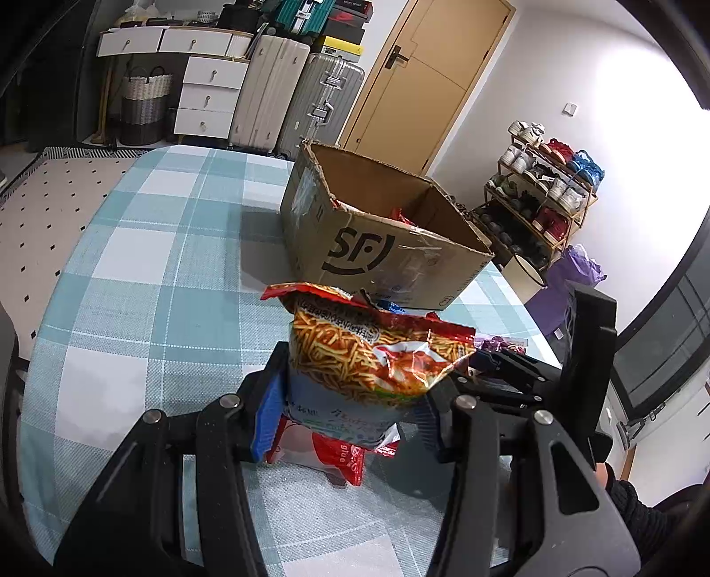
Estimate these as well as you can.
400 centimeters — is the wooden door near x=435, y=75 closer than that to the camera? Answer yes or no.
yes
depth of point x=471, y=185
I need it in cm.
around 272.8 centimeters
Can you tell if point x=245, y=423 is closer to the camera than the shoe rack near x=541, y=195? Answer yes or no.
yes
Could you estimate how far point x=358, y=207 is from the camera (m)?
around 0.457 meters
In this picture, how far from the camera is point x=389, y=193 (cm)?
around 44.9 centimeters
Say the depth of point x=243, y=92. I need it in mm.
around 1476 millimeters
